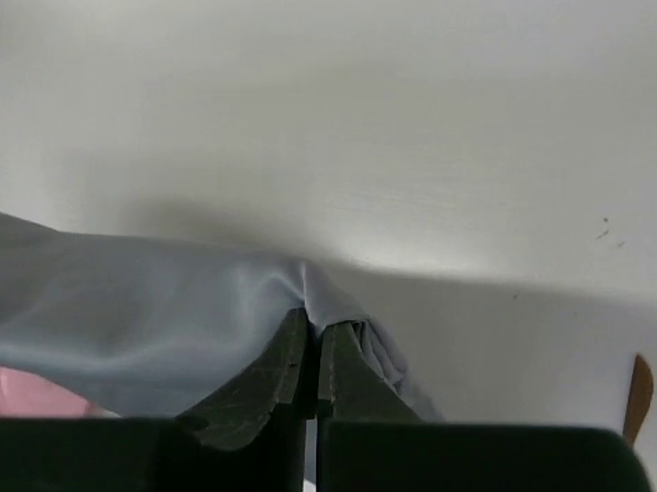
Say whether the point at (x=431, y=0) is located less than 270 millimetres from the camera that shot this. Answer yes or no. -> No.
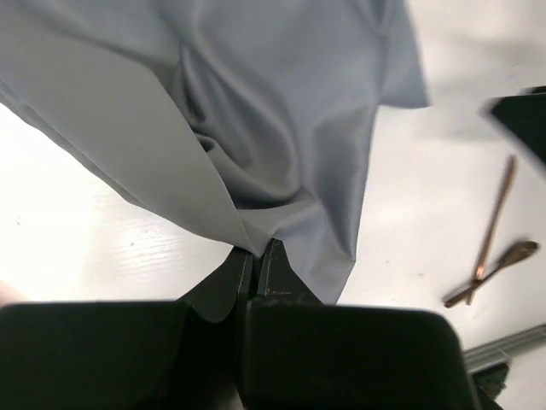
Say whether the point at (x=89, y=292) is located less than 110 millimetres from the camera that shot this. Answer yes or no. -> No.
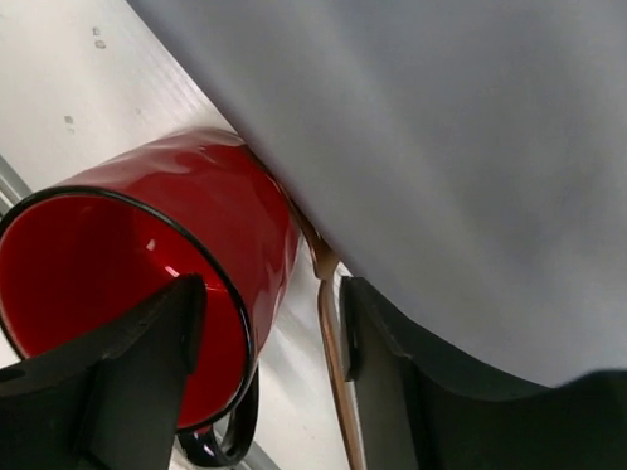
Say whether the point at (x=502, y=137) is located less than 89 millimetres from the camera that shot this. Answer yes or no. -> No.
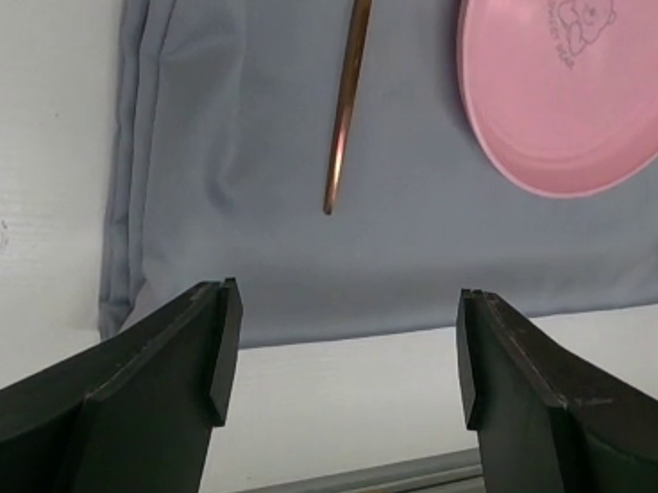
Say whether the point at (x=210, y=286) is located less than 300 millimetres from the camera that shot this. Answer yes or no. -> Yes.
